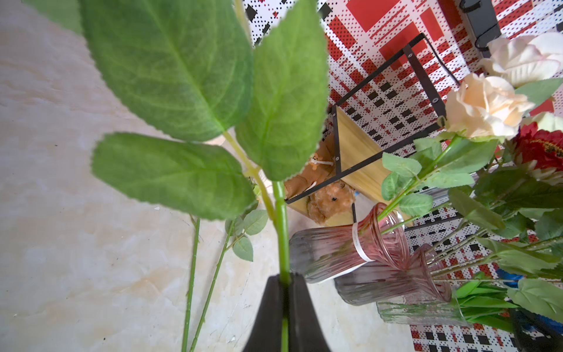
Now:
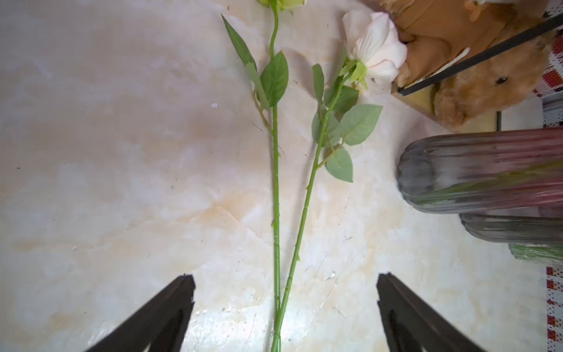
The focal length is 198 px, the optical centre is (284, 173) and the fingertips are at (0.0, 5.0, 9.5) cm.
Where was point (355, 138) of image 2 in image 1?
[253, 230]
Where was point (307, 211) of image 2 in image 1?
[215, 283]
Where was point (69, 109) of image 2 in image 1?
[51, 210]
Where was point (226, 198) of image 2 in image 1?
[153, 273]
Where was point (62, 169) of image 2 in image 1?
[29, 251]
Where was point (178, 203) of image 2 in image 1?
[114, 277]
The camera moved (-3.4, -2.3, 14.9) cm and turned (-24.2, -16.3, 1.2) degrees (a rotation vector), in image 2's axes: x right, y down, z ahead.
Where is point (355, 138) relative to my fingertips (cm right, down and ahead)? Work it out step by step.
Same point in image 1: (253, 230)
Lens distortion: small
Corrected for the turn = (253, 230) rotated by (24.2, 16.3, -1.2) degrees = (311, 144)
Parallax in x = 311 − 355 = -44 px
Pixels from centre = 311 − 284 = 27 px
Depth = (focal length × move right − pixels from centre × move ahead) / parallax = (198 × (-3.4) − 27 × 14.9) / (-44) = (-673.2 − 402.3) / (-44) = -1075.5 / (-44) = 24.4 cm
Right of the camera ≈ 8.8 cm
Down from the camera ≈ -4.1 cm
From the fingertips = (right, down, depth) − fingertips = (8.8, -4.1, 24.4) − (0.0, 5.0, 9.5) = (8.8, -9.1, 14.9) cm
Would the fingertips close on that exact spot? no
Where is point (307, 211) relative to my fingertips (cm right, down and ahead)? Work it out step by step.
Same point in image 1: (215, 283)
Lens distortion: small
Corrected for the turn = (215, 283) rotated by (24.2, 16.3, -1.2) degrees = (280, 187)
Parallax in x = 280 − 307 = -27 px
Pixels from centre = 280 − 284 = -4 px
Depth = (focal length × move right − pixels from centre × move ahead) / parallax = (198 × (-3.4) − (-4) × 14.9) / (-27) = (-673.2 − (-59.6)) / (-27) = -613.6 / (-27) = 22.7 cm
Right of the camera ≈ 2.6 cm
Down from the camera ≈ 4.1 cm
From the fingertips = (right, down, depth) − fingertips = (2.6, 4.1, 22.7) − (0.0, 5.0, 9.5) = (2.6, -0.9, 13.2) cm
Would the fingertips close on that exact spot? no
